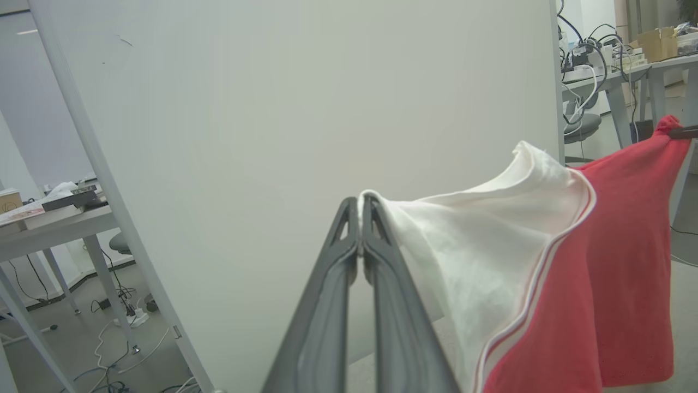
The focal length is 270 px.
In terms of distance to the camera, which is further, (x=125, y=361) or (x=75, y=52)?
(x=125, y=361)

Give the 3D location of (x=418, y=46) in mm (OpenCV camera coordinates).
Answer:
(128, -256, 480)

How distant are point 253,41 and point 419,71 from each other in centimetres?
29.1

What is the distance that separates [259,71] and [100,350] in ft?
6.100

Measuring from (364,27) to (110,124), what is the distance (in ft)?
1.337

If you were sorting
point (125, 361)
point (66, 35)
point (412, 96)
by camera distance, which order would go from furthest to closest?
point (125, 361) > point (412, 96) > point (66, 35)

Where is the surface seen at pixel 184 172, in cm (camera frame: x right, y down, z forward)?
(-25.6, -2.2, 41.3)

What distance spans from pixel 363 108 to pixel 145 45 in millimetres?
333

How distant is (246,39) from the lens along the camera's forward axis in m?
0.389

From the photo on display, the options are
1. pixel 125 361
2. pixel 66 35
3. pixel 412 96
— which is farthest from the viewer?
pixel 125 361

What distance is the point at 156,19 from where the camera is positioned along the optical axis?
349mm

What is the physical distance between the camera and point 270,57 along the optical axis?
0.406 metres

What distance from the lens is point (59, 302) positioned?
6.868ft

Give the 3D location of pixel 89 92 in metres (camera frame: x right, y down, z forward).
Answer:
(-0.344, -0.125, 0.338)

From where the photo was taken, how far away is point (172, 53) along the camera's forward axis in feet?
1.199

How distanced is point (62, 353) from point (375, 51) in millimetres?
2273

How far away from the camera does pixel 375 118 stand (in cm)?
48.7

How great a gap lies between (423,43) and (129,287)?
256.8cm

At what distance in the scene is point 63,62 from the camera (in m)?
0.321

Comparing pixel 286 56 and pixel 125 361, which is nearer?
pixel 286 56

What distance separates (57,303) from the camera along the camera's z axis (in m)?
2.057

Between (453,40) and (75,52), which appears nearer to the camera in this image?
(75,52)

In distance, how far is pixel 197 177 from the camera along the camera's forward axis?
0.421 m
